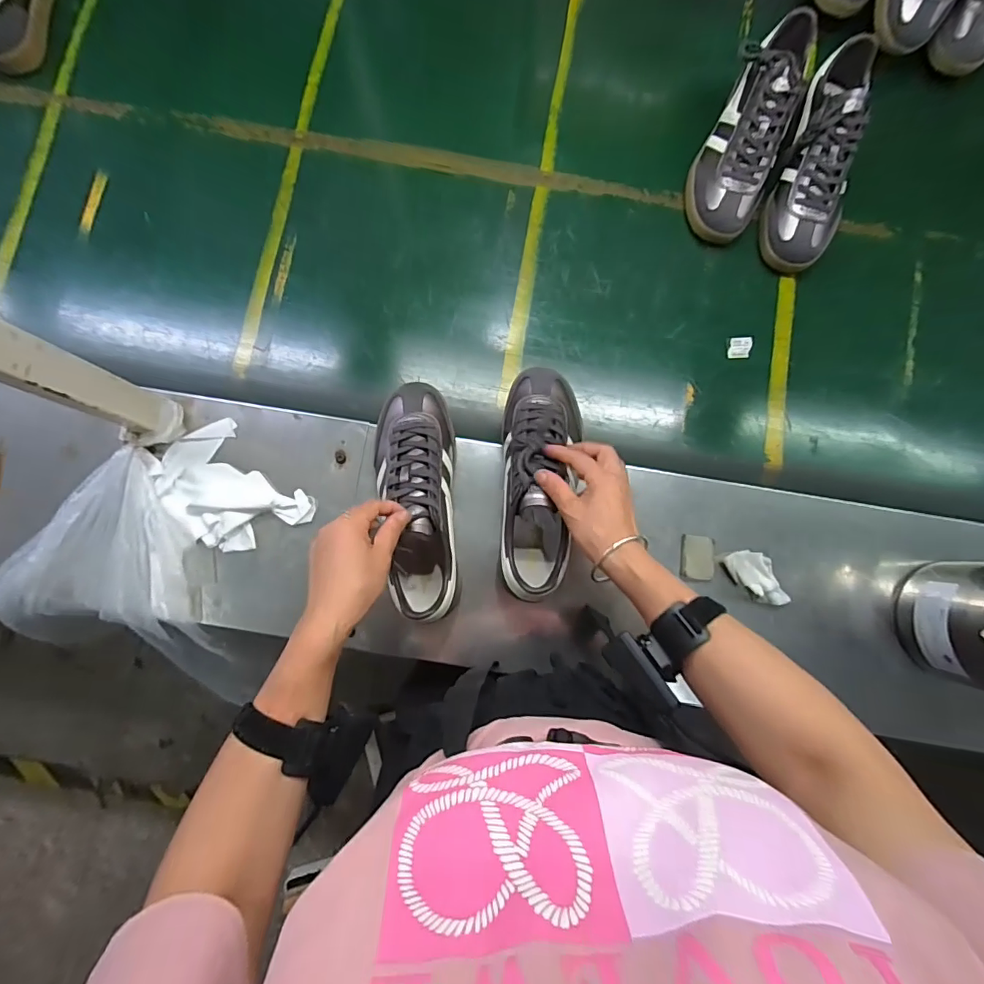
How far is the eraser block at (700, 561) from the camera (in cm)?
58.6
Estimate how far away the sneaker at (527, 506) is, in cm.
54.2
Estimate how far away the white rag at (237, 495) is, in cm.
59.1
